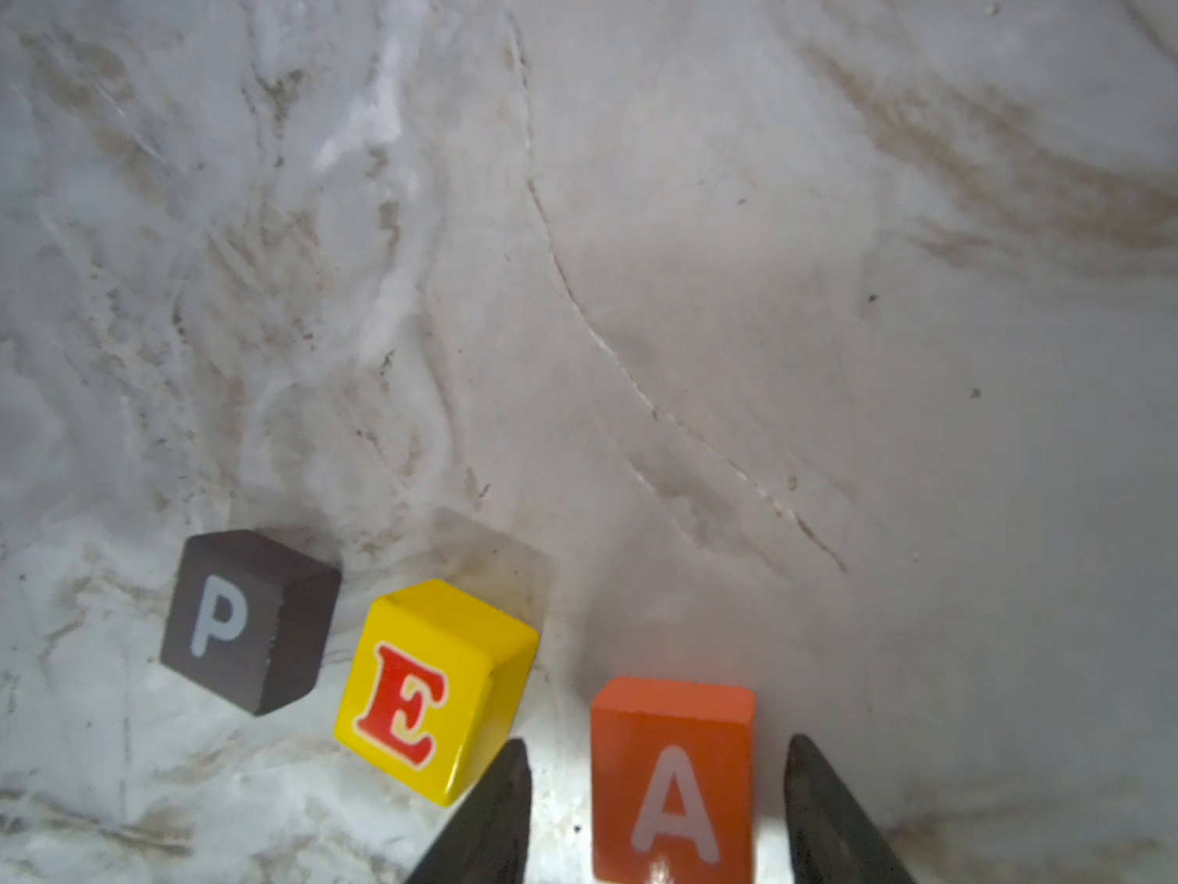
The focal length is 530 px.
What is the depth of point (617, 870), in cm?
9.6
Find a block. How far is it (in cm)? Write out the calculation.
Pixel: (672, 732)
Edge pixels: (592, 789), (752, 791)
Size in pixels = sqrt((752 - 592)**2 + (791 - 789)**2) = 160 px
True size ~ 2.9 cm
Depth = focal length * true size / size in pixels = 530 * 2.9 / 160 = 9.6 cm
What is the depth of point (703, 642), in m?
0.106
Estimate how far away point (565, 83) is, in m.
0.114
